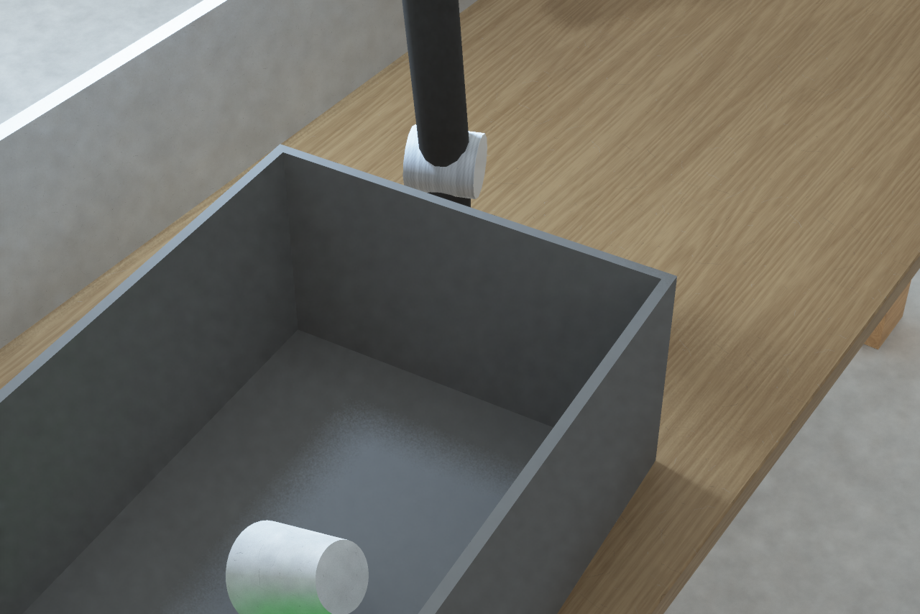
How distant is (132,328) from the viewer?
133.2 cm

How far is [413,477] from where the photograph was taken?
4.735ft

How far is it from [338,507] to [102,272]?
430mm

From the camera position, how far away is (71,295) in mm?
1643

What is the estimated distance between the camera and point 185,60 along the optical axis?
1.655 metres

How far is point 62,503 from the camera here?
4.340 feet

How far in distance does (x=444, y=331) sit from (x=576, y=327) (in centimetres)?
14.9

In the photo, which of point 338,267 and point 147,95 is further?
point 147,95

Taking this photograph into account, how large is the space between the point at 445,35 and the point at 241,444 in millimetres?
423

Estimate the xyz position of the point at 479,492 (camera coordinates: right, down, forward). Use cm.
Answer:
(1.7, 16.8, 142.9)

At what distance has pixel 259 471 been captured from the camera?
1.448 m

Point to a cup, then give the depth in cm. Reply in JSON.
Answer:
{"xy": [294, 571], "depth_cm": 123.9}

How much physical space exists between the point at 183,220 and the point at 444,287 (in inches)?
16.41

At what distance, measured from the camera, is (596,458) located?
1.282 metres

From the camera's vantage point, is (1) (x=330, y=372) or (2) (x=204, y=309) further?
(1) (x=330, y=372)

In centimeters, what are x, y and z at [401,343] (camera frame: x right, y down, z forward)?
(-5.7, 3.5, 153.2)

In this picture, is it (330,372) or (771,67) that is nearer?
(330,372)

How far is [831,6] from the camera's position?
6.921 feet
